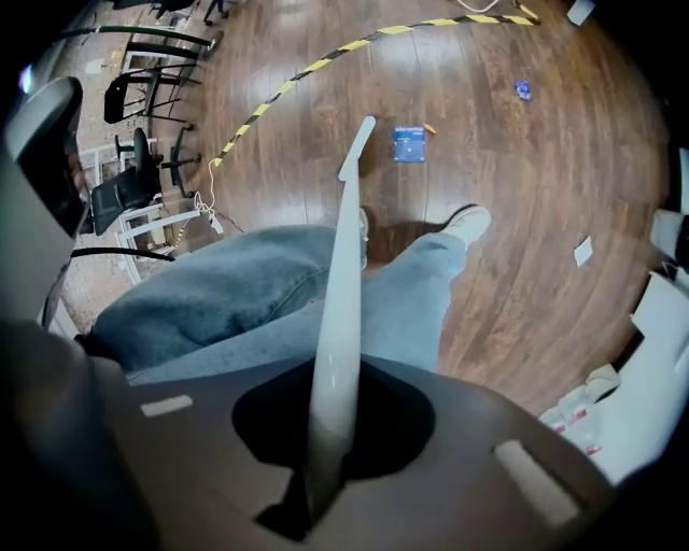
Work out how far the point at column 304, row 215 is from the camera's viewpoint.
~28.7 in
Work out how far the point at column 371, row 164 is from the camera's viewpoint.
~20.3 in
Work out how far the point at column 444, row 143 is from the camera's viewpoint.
~15.2 in
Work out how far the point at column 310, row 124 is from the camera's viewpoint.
~20.8 in
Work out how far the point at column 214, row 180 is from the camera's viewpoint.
~36.0 in
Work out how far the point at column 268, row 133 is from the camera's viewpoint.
~24.2 in
